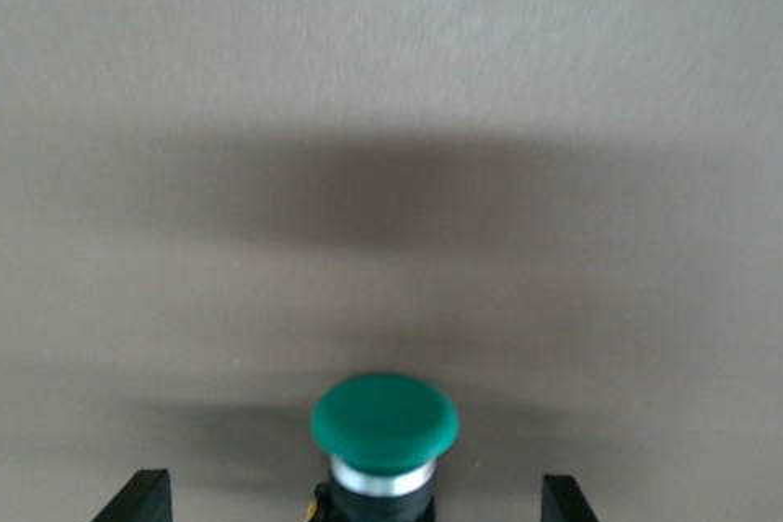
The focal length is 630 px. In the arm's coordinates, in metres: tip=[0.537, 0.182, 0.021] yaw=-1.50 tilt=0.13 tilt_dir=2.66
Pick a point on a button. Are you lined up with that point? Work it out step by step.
Button: pixel (384, 428)
Where the gripper would land: (362, 490)
Gap right in the image ≈ 0.006 m
Gap up in the image ≈ 0.017 m
Image right, in the arm's axes = (cos(yaw), sin(yaw)) = (cos(-1.50), sin(-1.50)) = (0.071, -0.997)
Image up, in the arm's axes = (-sin(yaw), cos(yaw)) = (0.997, 0.071)
Move = gap right · image right + gap up · image up = 0.006 · (0.071, -0.997) + 0.017 · (0.997, 0.071) = (0.017, -0.005) m
New position = tip + move = (0.537, 0.182) + (0.017, -0.005) = (0.554, 0.177) m
Length of the move = √(0.017² + (-0.005)²) = 0.018 m
Lined up (within 0.02 m)? 0.018 < 0.02, so yes
